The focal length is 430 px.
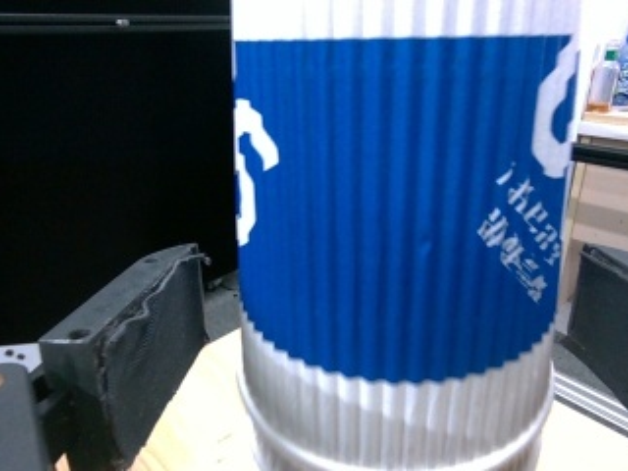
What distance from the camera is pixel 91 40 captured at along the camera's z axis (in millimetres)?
1063

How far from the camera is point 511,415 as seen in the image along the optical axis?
0.249 feet

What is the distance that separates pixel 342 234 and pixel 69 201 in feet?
4.068

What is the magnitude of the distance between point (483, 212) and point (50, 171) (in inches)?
48.53

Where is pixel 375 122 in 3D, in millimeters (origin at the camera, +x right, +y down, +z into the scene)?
(9, -17, 62)

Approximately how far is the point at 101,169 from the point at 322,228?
4.067ft

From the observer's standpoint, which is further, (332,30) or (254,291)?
(254,291)

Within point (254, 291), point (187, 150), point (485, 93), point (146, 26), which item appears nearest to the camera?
point (485, 93)

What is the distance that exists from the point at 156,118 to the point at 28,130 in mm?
295

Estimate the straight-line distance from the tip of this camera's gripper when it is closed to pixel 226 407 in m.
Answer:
0.433

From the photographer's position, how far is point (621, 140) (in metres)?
1.146

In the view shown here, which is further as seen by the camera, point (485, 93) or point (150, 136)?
point (150, 136)

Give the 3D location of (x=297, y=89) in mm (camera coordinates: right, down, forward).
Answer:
(-2, -23, 66)

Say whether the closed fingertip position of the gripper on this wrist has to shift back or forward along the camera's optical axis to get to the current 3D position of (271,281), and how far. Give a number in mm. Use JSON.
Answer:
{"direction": "back", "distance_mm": 32}

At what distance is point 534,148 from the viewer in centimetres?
6.4

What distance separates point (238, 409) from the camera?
18.91 inches

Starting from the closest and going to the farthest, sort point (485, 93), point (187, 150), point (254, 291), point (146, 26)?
point (485, 93) → point (254, 291) → point (146, 26) → point (187, 150)

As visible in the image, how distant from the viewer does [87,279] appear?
121.8 cm

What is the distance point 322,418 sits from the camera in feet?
0.251

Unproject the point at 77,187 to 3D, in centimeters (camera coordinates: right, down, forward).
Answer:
(-60.0, -12.3, 114.0)

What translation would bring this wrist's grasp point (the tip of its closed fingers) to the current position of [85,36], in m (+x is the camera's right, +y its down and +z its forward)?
(-0.557, -0.479, 0.942)

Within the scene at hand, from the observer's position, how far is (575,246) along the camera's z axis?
1441 millimetres

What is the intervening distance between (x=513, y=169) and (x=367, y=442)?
0.170 feet

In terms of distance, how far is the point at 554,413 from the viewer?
43.5 centimetres

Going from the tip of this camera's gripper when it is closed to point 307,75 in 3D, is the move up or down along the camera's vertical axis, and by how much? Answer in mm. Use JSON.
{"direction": "up", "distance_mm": 31}
